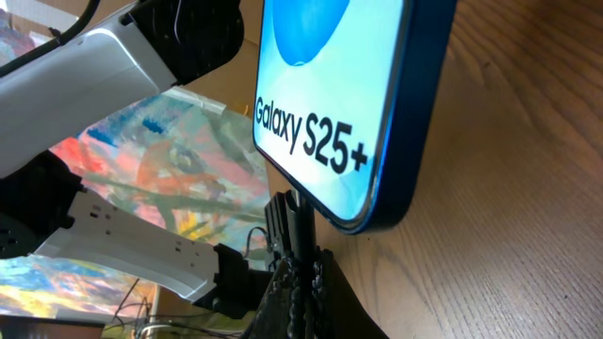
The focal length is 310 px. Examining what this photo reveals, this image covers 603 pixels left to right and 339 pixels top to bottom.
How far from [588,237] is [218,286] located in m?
0.39

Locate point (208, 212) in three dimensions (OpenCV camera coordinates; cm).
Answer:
(-35.9, 17.7, 122.1)

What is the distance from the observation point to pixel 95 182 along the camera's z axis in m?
1.03

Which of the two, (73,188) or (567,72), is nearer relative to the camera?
(567,72)

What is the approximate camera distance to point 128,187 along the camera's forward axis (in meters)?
1.07

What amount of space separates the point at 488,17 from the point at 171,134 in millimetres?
858

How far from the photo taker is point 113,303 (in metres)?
1.62

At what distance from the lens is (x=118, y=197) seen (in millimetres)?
1085

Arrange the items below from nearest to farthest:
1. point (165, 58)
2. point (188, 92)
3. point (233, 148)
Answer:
point (165, 58), point (188, 92), point (233, 148)

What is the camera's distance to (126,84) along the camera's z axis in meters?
0.21

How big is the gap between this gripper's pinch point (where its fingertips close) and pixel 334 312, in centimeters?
3.3

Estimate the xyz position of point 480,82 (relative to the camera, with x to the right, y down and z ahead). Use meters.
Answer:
(0.199, -0.093, 0.330)

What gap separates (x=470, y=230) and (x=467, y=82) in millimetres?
167

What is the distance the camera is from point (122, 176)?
1.03 m

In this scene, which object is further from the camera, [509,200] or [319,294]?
[509,200]

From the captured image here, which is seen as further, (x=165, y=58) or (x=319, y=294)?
(x=165, y=58)

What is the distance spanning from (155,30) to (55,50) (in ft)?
0.23

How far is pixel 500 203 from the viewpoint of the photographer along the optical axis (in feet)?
0.92

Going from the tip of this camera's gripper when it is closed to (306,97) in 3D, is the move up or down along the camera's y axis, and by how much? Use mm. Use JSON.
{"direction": "up", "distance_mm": 51}

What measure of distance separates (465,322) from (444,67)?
0.29 metres

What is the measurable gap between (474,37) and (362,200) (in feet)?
1.29

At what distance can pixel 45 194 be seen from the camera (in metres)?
0.28

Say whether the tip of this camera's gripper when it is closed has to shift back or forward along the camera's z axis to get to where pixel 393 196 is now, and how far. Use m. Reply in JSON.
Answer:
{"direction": "back", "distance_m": 0.049}

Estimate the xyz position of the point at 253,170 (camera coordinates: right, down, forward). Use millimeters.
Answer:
(-161, 11, 1107)

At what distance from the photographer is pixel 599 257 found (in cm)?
21.5

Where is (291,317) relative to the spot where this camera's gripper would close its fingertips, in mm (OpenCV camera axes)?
(-1, -3, -31)

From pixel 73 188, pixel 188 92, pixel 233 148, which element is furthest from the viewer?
pixel 233 148
